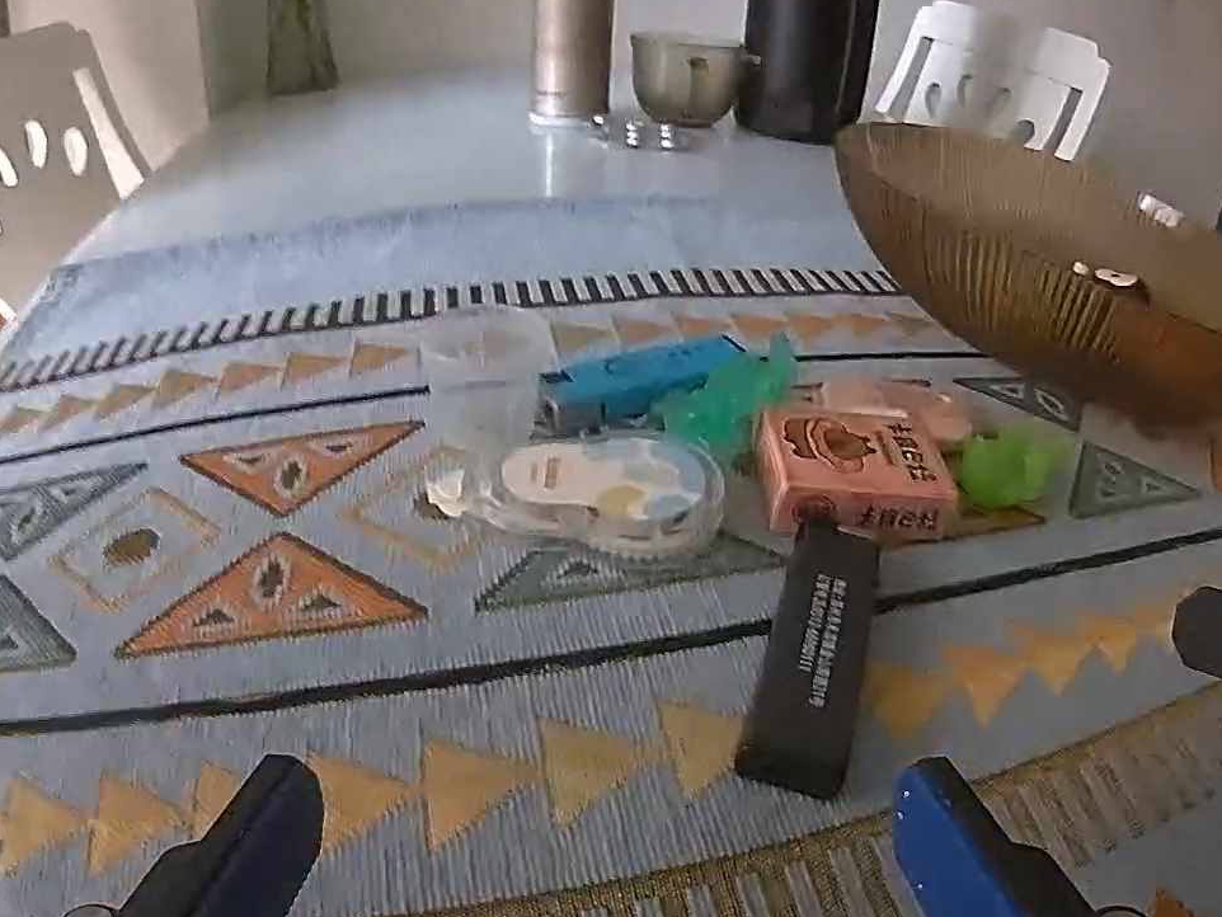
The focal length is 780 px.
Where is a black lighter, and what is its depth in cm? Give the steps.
Location: (812, 655)
Endpoints: (766, 644), (866, 670)
Size in pixels = √((866 - 766)² + (670 - 644)²) = 103 px
Actual size ≈ 2.4 cm
Distance from the camera = focal length × actual size / size in pixels = 780 × 2.4 / 103 = 18.2 cm
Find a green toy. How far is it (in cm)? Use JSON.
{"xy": [1015, 465], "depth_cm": 22.6}
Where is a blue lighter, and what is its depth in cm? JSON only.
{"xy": [634, 376], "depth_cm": 25.8}
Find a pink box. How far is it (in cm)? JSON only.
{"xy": [856, 471], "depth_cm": 21.3}
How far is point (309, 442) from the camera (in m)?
0.24
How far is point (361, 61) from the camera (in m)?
0.81
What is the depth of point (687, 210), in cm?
42.3
